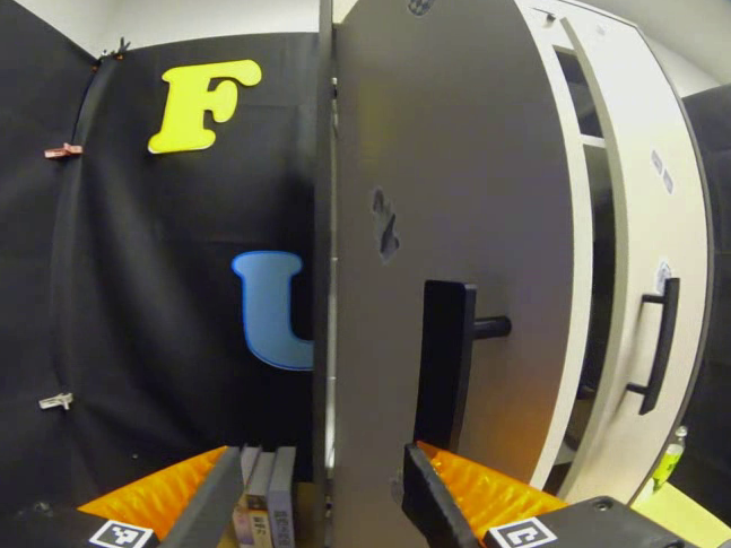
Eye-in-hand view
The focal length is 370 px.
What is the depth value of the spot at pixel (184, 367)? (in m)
The spot at pixel (184, 367) sits about 0.846 m away.
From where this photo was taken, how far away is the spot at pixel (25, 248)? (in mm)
Around 570 mm.
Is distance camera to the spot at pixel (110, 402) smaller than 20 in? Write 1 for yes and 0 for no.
0
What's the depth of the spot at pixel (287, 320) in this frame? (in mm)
932 mm, roughly.
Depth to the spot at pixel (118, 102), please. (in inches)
The camera is 30.3 in from the spot at pixel (118, 102).
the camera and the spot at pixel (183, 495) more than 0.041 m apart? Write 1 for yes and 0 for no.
1
